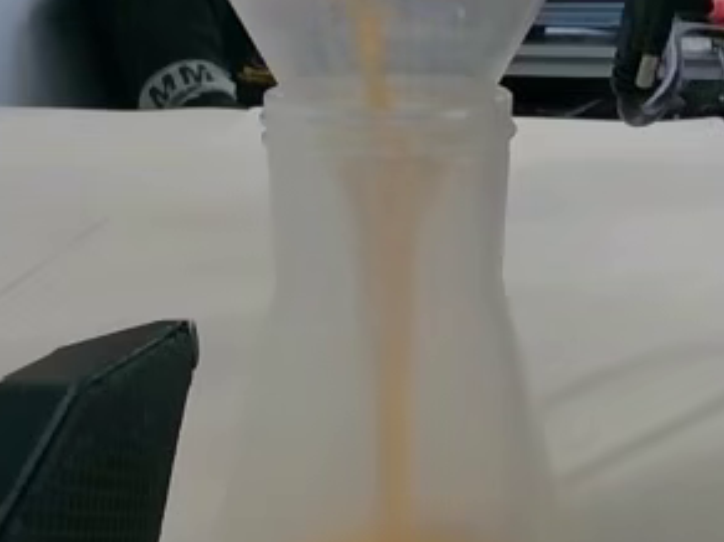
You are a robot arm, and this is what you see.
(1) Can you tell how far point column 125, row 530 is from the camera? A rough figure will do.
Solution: 8 cm
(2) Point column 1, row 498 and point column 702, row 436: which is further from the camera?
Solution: Point column 702, row 436
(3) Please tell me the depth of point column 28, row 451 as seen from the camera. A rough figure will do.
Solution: 7 cm
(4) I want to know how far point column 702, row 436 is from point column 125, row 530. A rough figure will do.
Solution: 26 cm
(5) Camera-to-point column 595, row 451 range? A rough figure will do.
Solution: 30 cm
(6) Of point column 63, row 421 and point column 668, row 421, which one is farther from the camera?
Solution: Point column 668, row 421
